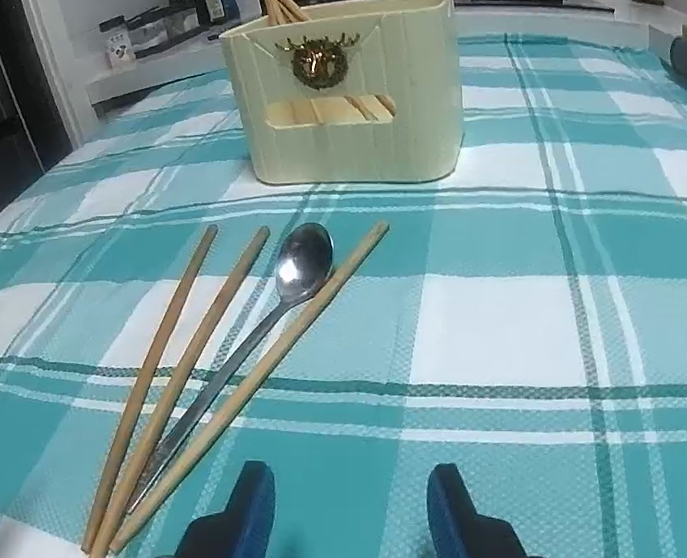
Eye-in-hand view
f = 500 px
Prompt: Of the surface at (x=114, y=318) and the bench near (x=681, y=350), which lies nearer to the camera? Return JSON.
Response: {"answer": "bench near (x=681, y=350)"}

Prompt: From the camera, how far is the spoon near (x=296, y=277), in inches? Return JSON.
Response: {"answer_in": 10.2}

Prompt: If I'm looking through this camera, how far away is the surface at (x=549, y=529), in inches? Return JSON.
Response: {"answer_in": 5.5}

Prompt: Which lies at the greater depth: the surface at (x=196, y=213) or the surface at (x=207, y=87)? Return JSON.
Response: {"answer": "surface at (x=207, y=87)"}

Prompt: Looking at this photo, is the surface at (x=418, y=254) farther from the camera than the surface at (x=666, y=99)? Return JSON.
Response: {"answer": false}

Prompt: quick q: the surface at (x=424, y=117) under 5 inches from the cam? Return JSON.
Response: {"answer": false}

